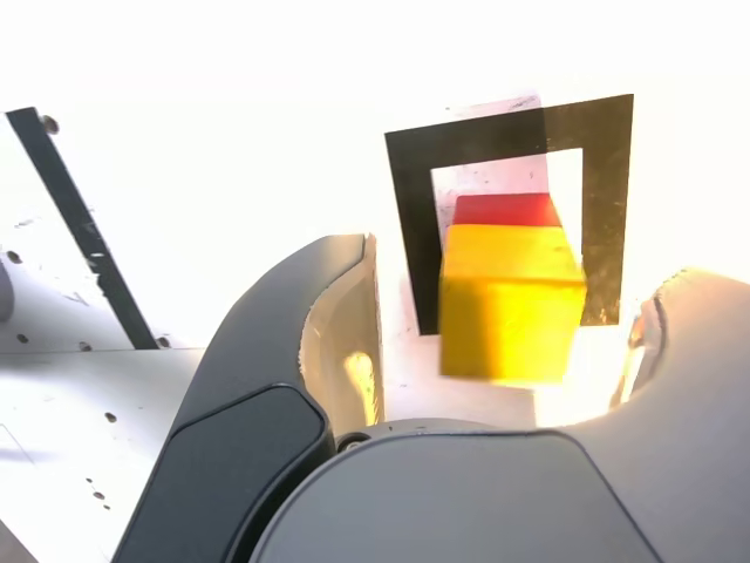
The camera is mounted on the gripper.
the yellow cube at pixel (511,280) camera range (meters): 0.132
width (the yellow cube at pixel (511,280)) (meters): 0.040
